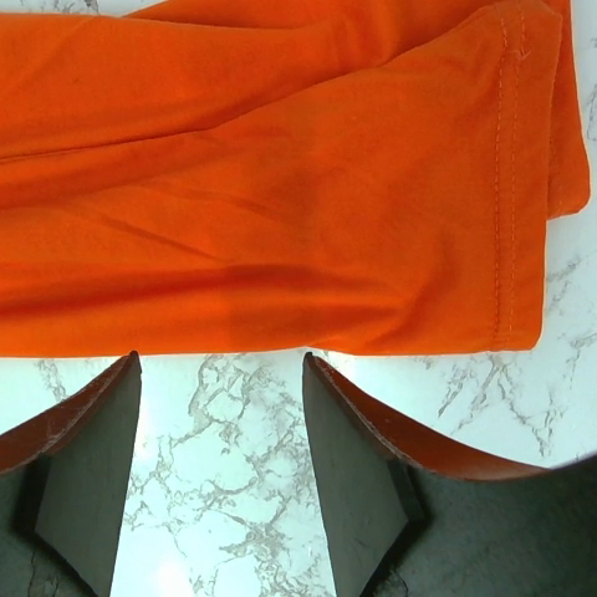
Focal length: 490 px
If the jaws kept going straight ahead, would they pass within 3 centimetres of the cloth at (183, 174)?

yes

